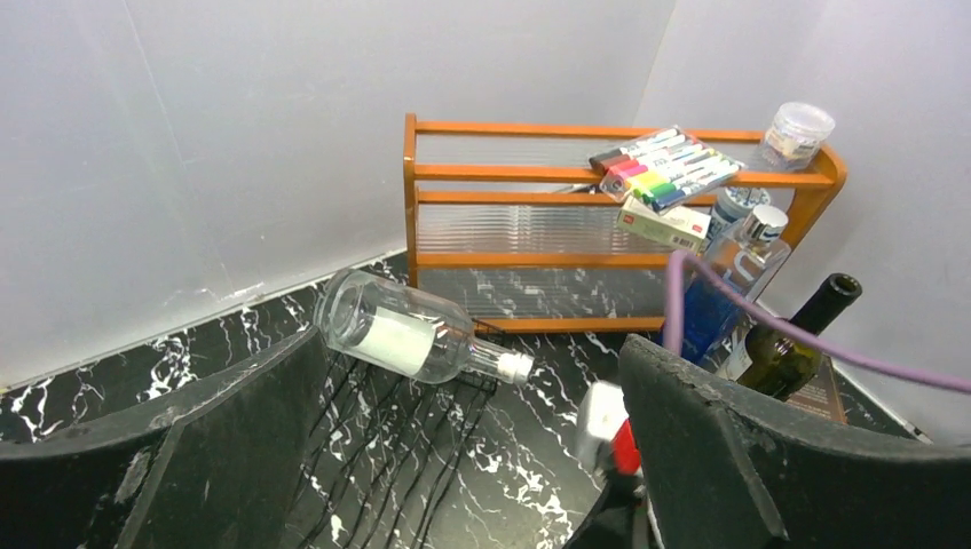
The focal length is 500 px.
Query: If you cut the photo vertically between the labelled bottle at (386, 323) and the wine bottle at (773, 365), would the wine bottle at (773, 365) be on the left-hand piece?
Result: no
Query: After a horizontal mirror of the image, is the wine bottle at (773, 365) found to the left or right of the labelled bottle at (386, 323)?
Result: left
